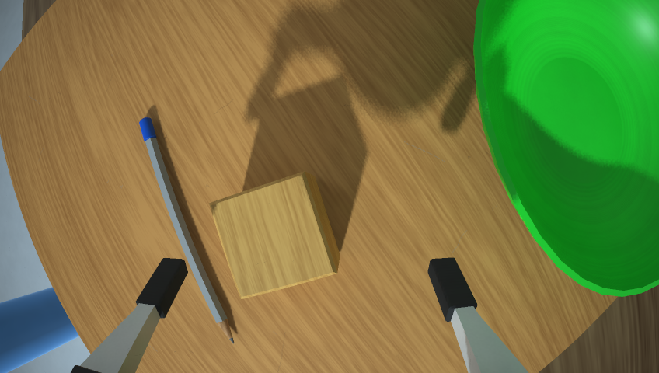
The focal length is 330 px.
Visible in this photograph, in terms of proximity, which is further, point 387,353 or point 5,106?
point 5,106

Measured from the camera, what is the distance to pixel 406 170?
6.60 inches

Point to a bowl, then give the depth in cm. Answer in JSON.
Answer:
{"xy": [577, 130], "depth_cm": 15.8}

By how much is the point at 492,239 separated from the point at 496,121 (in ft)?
0.212

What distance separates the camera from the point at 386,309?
0.547 feet

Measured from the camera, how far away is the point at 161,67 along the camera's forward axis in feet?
0.582

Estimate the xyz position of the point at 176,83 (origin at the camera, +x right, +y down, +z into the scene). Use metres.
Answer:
(-0.092, -0.062, 0.176)

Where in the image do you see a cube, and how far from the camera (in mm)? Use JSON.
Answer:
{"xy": [276, 235], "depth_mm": 128}

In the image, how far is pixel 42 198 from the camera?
18.2cm

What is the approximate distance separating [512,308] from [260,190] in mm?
154

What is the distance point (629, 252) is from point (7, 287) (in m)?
1.930

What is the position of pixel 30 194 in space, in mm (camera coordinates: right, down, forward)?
(-234, 6, 183)

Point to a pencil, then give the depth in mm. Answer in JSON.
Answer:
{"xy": [183, 227], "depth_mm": 168}

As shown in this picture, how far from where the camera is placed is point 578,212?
15.1 cm

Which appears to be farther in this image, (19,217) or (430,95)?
(19,217)

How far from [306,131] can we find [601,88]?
0.637ft

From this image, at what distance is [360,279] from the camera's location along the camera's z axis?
0.168 m

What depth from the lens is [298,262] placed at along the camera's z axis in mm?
127

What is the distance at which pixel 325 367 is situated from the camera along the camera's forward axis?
16.8 centimetres
